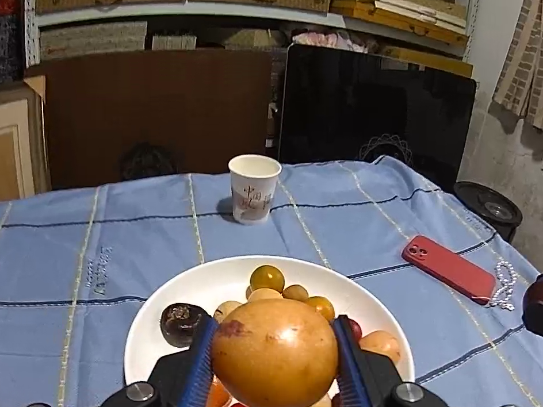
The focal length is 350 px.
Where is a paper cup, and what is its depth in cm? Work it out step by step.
Location: (254, 196)
Edge pixels: (253, 154), (260, 220)
Size in pixels = sqrt((260 - 253)**2 + (220 - 154)**2) = 66 px
True size ~ 9.9 cm
Distance from the camera = focal length * true size / size in pixels = 350 * 9.9 / 66 = 52.5 cm
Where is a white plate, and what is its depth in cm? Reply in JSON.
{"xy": [147, 348], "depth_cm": 29.2}
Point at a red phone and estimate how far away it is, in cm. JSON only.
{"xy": [448, 269], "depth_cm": 46.6}
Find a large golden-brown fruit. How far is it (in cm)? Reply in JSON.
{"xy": [276, 360], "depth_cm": 9.2}
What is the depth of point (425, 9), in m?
1.202
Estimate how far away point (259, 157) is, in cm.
51.7
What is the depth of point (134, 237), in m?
0.458
